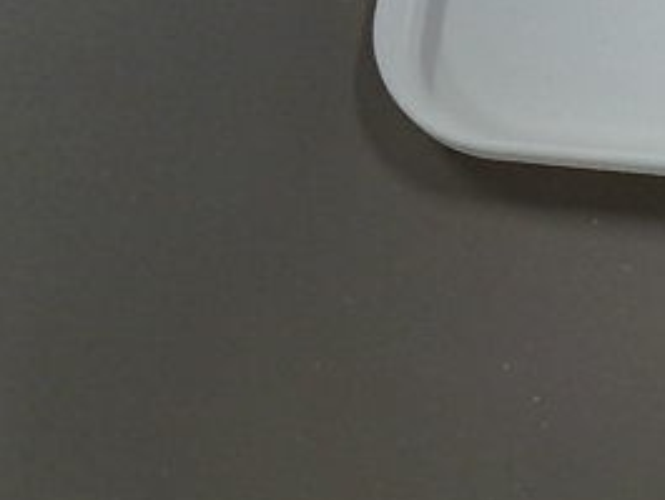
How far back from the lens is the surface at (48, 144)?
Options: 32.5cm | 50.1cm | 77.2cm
32.5cm
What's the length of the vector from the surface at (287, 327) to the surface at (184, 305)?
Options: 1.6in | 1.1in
1.1in
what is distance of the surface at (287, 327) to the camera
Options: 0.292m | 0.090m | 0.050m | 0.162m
0.292m
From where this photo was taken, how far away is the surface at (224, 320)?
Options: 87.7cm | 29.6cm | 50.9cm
29.6cm
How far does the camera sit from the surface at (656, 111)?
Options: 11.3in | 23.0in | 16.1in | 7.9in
11.3in
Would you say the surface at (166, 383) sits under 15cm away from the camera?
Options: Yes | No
No
